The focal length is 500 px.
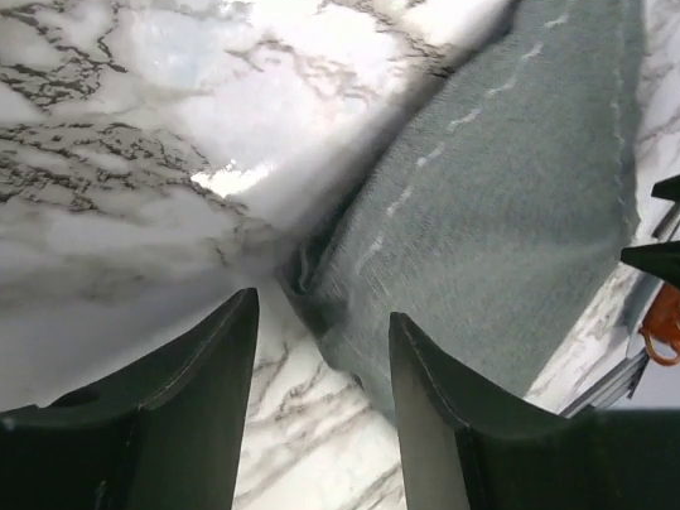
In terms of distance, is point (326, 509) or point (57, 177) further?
point (326, 509)

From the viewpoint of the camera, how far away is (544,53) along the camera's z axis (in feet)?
0.677

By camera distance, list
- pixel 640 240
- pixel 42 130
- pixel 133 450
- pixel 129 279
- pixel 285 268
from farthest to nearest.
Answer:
1. pixel 640 240
2. pixel 285 268
3. pixel 129 279
4. pixel 42 130
5. pixel 133 450

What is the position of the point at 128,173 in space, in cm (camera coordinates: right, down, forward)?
(-5.1, -1.9, 11.8)

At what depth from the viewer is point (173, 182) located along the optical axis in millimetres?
127

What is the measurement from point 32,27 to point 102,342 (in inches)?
3.02

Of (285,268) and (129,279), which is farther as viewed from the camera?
(285,268)

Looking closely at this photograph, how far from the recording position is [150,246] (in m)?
0.130

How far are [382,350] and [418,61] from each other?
117 millimetres

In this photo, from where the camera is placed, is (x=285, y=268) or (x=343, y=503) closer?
(x=285, y=268)

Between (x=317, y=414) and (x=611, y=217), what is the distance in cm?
25.8

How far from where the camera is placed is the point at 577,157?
28.0cm

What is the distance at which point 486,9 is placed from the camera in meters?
0.180

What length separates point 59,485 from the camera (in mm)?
49

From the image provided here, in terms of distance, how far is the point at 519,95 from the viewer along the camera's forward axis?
0.210 meters

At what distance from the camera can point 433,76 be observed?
6.92 inches

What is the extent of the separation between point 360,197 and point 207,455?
10.0 centimetres

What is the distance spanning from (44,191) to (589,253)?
0.340 meters

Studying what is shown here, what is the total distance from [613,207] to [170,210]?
31.7 cm

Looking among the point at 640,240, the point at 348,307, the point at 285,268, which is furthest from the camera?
the point at 640,240

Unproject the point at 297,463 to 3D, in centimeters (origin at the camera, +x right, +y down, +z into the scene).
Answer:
(-1.9, 9.4, 22.2)

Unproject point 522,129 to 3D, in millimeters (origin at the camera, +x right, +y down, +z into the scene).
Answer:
(85, -58, 228)

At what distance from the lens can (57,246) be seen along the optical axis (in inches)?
4.49
